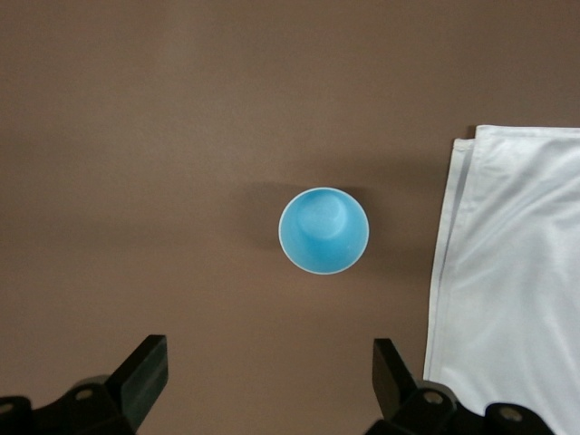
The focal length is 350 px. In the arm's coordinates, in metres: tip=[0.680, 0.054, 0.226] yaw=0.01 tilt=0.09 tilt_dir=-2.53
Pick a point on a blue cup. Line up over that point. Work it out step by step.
Blue cup: pixel (323, 230)
Where the gripper would land: (294, 267)
Offset right in the image ≈ 0.026 m
Offset up in the image ≈ 0.020 m
Image right, in the arm's axes = (cos(yaw), sin(yaw)) = (cos(0.01), sin(0.01)) = (1.000, 0.010)
Image up, in the arm's axes = (-sin(yaw), cos(yaw)) = (-0.010, 1.000)
Move = offset right × image right + offset up × image up = 0.026 × (1.000, 0.010) + 0.020 × (-0.010, 1.000) = (0.026, 0.020) m
Goal = tip + move = (0.680, 0.054) + (0.026, 0.020) = (0.706, 0.074) m
Length of the move = √(0.026² + 0.020²) = 0.033 m
Already lined up (within 0.02 m)? 0.033 ≥ 0.02, so no
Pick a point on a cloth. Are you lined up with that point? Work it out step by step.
Cloth: pixel (517, 271)
Where the gripper would land: (294, 267)
Offset right in the image ≈ 0.234 m
Offset up in the image ≈ -0.027 m
Image right, in the arm's axes = (cos(yaw), sin(yaw)) = (cos(0.01), sin(0.01)) = (1.000, 0.010)
Image up, in the arm's axes = (-sin(yaw), cos(yaw)) = (-0.010, 1.000)
Move = offset right × image right + offset up × image up = 0.234 × (1.000, 0.010) + (-0.027) × (-0.010, 1.000) = (0.234, -0.025) m
Goal = tip + move = (0.680, 0.054) + (0.234, -0.025) = (0.914, 0.029) m
Length of the move = √(0.234² + (-0.025)²) = 0.235 m
Lined up (within 0.02 m)? 0.235 ≥ 0.02, so no
